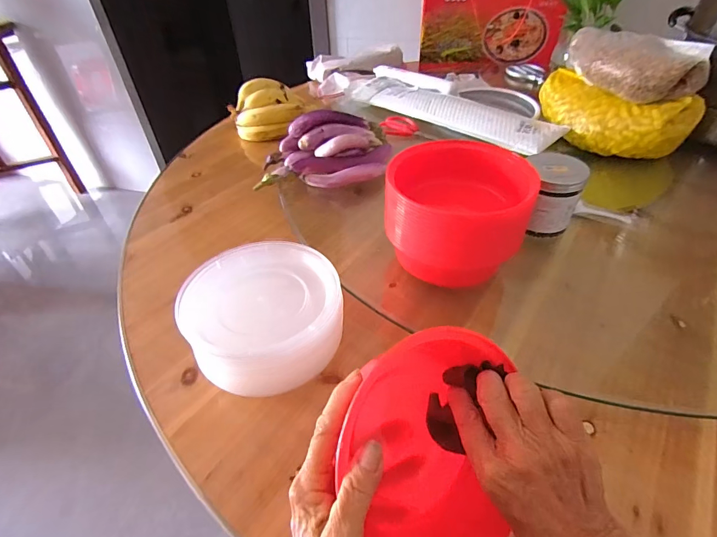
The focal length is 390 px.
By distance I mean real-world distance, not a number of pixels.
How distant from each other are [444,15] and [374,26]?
34.5 centimetres

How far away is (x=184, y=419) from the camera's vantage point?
412 millimetres

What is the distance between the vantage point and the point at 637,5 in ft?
4.727

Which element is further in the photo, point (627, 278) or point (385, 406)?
point (627, 278)

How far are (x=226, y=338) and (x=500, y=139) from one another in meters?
0.611

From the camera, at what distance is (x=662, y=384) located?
0.423 meters

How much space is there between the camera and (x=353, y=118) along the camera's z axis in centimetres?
72.8

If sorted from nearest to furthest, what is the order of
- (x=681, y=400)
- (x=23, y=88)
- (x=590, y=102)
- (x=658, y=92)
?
(x=681, y=400) < (x=658, y=92) < (x=590, y=102) < (x=23, y=88)

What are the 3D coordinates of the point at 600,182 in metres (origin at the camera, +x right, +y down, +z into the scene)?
(0.461, -0.164, 0.760)

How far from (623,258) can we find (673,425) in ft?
0.833

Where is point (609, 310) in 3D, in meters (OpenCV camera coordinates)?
(0.319, 0.054, 0.501)

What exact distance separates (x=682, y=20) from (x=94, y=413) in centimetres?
187.1

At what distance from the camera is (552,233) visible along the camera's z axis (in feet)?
1.841

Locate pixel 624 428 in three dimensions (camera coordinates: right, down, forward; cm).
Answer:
(26.4, 16.0, 38.8)

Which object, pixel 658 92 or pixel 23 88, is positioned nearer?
pixel 658 92

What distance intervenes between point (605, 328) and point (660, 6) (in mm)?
1514

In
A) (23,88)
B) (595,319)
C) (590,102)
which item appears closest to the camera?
(595,319)

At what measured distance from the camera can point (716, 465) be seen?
362 mm

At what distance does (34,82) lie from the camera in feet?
6.819

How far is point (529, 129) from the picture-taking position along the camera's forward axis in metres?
0.728

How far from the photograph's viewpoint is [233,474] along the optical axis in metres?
0.366

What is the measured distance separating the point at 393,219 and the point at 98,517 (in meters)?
1.157

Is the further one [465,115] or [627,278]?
[465,115]
